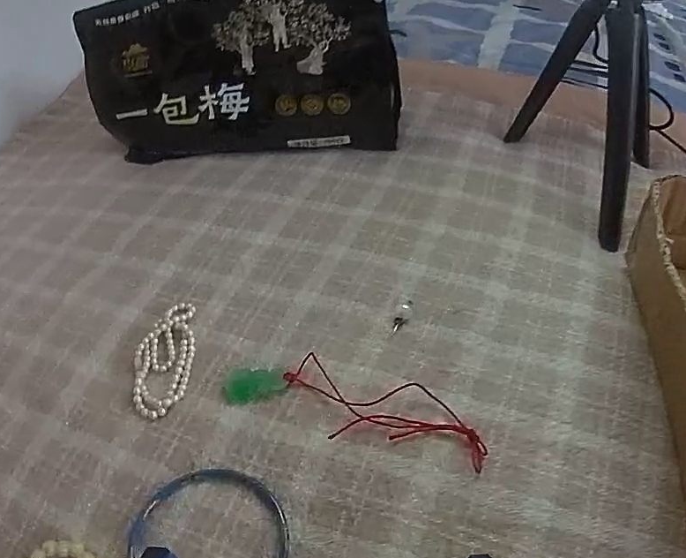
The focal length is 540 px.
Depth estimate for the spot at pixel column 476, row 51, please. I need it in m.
About 0.607 meters from the camera.
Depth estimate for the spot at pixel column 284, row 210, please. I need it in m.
About 0.355 meters from the camera.
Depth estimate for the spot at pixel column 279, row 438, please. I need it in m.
About 0.230 meters from the camera.
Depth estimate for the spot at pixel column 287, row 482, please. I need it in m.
About 0.213 meters from the camera.
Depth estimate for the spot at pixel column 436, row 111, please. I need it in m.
About 0.450 meters from the camera.
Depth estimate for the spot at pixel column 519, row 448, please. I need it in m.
About 0.217 meters from the camera.
